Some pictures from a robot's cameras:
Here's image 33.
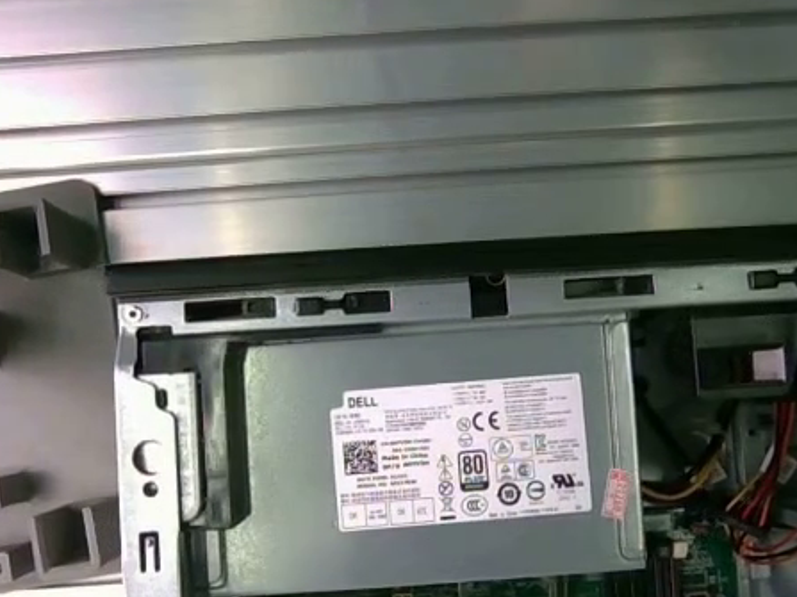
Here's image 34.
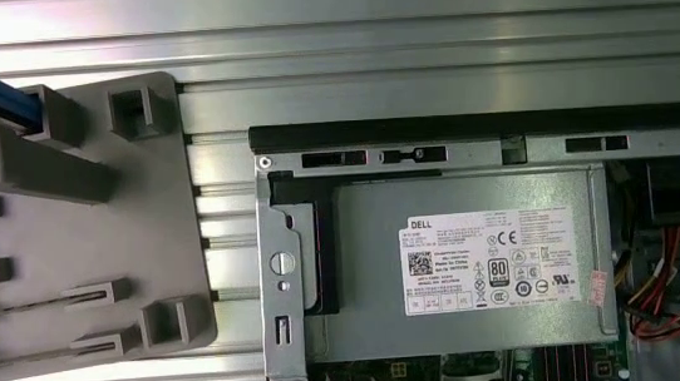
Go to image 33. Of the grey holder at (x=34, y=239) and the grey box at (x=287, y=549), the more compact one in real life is the grey holder.
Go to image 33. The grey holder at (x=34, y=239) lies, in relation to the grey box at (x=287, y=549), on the left side of it in the image.
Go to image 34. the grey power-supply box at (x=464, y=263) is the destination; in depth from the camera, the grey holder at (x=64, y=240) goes closer
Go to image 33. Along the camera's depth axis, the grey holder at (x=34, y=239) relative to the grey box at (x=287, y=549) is farther.
